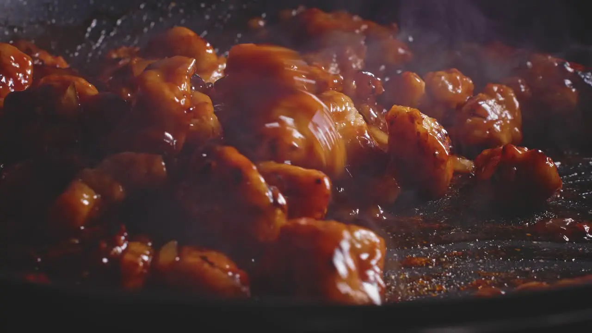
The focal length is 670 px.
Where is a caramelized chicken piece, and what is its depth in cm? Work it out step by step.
Pixel: (323, 263)
Opposite edges: (261, 261), (383, 265)
Apparent size = √((383 - 261)² + (265 - 261)²) = 122 px
Real size ≈ 3.6 cm
Depth = focal length × real size / apparent size = 670 × 3.6 / 122 = 19.8 cm
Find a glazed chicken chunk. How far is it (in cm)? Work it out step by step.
Pixel: (278, 111)
Opposite edges: (228, 56), (336, 176)
Apparent size = √((336 - 228)² + (176 - 56)²) = 161 px
Real size ≈ 5.5 cm
Depth = focal length × real size / apparent size = 670 × 5.5 / 161 = 22.9 cm
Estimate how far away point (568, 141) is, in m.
0.32
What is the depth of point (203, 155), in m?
0.21
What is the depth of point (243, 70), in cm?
23.4
